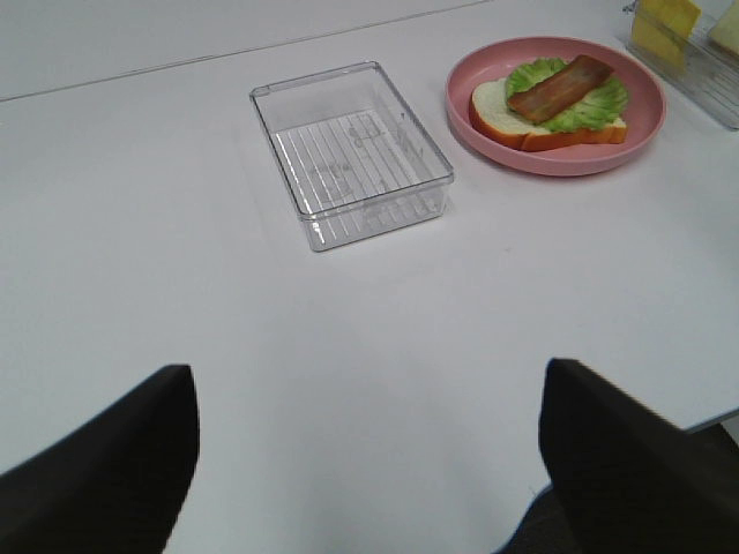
How far back from the lens is the point at (151,211)? No need to be exact. Spell it out.
Answer:
five hundred fourteen millimetres
How far back from the lens is the sandwich located at (553,100)? No need to be exact. Spell it out.
Answer:
five hundred fifty-one millimetres
How far back from the lens is the point at (47,199)? No need to be exact. Spell it out.
Answer:
five hundred twenty-eight millimetres
